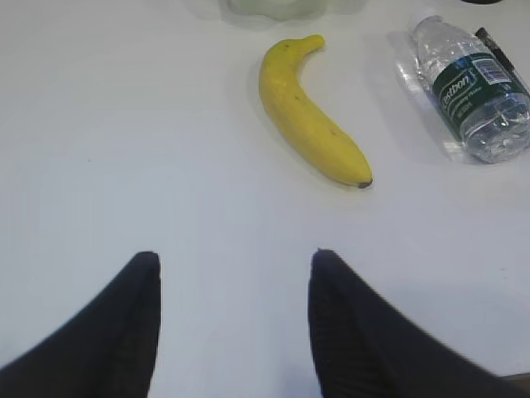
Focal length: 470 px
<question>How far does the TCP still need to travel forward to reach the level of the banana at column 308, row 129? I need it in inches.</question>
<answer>11.1 in.</answer>
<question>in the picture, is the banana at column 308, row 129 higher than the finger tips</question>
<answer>Yes.</answer>
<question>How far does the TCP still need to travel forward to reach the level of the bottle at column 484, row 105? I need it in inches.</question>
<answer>11.0 in.</answer>
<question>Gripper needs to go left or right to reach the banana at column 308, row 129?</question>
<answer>Right.</answer>
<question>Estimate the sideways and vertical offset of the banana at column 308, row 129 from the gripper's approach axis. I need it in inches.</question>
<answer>2.6 in right, 1.8 in down.</answer>
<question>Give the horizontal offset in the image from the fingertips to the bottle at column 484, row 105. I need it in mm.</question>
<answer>209 mm right.</answer>
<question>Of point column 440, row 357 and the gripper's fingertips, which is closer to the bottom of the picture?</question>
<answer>Point column 440, row 357.</answer>
